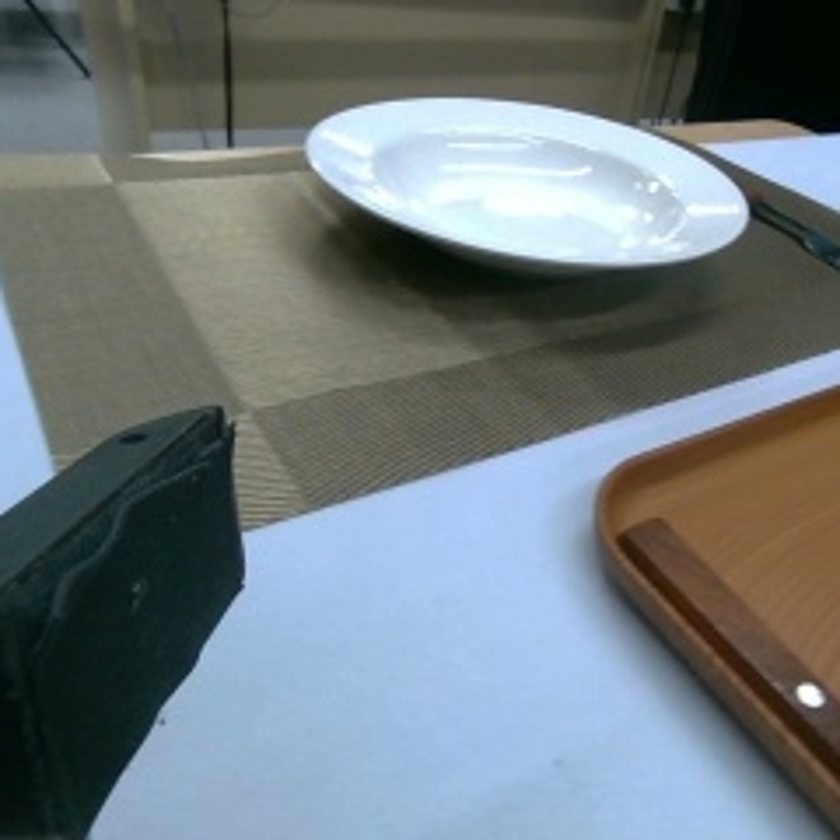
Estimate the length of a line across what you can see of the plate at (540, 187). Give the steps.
Real size ≈ 20.5 cm
Edge pixels: (312, 132), (733, 238)
Size in pixels = √((733 - 312)² + (238 - 132)²) = 434 px
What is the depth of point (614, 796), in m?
0.162
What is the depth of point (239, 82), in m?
1.417
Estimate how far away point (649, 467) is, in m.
0.235
